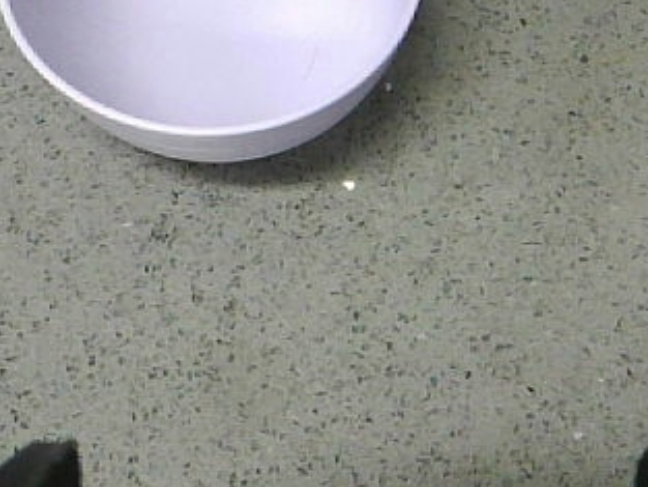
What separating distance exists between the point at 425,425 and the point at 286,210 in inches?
3.44

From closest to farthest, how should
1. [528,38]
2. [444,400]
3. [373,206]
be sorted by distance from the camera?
1. [444,400]
2. [373,206]
3. [528,38]

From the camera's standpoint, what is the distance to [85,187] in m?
0.355

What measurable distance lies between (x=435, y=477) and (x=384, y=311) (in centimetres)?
5.6

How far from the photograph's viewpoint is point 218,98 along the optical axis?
359 mm

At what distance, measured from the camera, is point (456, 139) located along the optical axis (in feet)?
1.195

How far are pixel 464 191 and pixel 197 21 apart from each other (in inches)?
4.47

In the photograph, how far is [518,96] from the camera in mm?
372

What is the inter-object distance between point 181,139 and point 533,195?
12.7 centimetres

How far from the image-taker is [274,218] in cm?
35.0

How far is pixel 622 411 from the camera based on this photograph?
12.73 inches

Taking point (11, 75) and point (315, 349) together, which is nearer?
point (315, 349)

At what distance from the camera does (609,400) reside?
0.325 metres

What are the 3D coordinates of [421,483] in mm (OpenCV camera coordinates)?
(30, 74, 313)

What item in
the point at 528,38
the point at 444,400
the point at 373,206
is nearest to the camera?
the point at 444,400

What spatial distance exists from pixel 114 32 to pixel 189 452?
14.8cm

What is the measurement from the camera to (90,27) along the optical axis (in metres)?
0.355

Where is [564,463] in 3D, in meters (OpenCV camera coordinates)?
(0.075, 0.068, 0.316)

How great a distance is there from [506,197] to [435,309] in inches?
1.94

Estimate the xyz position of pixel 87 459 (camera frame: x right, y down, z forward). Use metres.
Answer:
(-0.072, 0.066, 0.317)

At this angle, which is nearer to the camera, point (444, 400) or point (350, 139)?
point (444, 400)

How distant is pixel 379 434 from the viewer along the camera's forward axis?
32.0 cm

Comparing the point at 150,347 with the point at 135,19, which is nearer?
the point at 150,347
